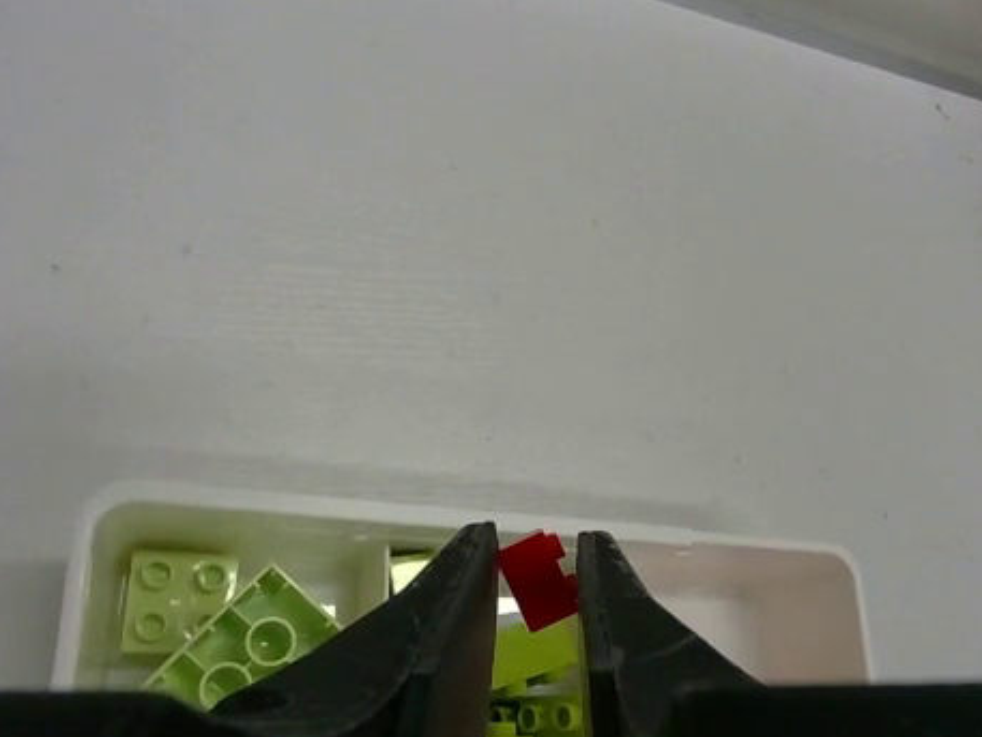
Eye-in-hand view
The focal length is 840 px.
Input: Find which of the small red lego and the white tray lies farther from the camera. Return JSON.
Output: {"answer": "white tray"}
Input: longest dimension the small red lego
(in centimetres) Return JSON.
Output: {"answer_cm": 1.5}
